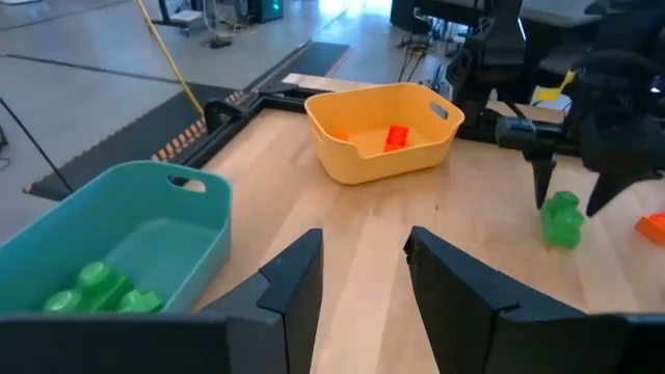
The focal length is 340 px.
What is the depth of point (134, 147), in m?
2.023
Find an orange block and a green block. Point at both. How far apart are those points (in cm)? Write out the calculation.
Orange block: at (649, 224), depth ≈ 39.3 cm
Green block: at (562, 217), depth ≈ 37.3 cm
Offset across the image ≈ 11.8 cm
Depth offset = 39.3 − 37.3 = 2.0 cm
Straight-line distance = √(offset across the image² + depth offset²) = √(11.8² + 2.0²) = 12.0 cm
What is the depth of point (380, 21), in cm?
457.6
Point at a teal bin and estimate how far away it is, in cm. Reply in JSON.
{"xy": [139, 223], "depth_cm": 37.8}
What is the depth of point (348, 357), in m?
0.282
